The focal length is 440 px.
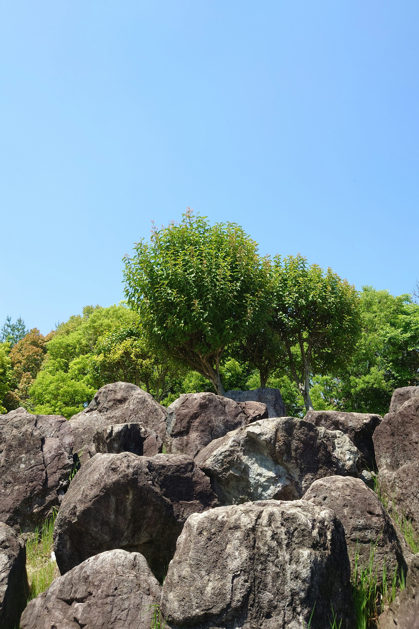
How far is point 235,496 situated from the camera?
19.4 feet

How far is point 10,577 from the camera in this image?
15.1 ft

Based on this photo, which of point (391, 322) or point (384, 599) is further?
point (391, 322)

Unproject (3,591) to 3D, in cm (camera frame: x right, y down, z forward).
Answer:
(-208, 280, 445)

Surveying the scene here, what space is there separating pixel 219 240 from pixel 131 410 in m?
8.84

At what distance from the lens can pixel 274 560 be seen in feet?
11.9

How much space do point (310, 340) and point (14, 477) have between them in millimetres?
15717

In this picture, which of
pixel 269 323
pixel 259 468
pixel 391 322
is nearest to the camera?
pixel 259 468

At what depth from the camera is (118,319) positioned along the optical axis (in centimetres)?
3547

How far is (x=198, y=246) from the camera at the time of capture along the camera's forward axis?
50.1ft

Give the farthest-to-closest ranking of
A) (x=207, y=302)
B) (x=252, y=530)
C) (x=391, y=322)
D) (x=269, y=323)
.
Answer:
(x=391, y=322)
(x=269, y=323)
(x=207, y=302)
(x=252, y=530)

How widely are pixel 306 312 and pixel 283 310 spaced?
3.41 feet

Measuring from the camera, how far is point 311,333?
20.3m

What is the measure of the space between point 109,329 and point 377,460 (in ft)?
94.6

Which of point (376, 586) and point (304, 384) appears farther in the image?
point (304, 384)

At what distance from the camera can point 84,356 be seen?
2841cm

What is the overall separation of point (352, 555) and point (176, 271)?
1125cm

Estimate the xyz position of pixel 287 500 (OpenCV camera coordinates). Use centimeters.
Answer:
(106, 252, 598)

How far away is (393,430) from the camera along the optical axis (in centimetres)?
664

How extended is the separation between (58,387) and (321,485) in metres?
22.9

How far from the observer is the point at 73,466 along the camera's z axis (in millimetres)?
7461

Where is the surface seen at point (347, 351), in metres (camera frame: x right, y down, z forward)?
(6.61, 1.76, 21.03)

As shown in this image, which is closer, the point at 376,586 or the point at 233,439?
the point at 376,586
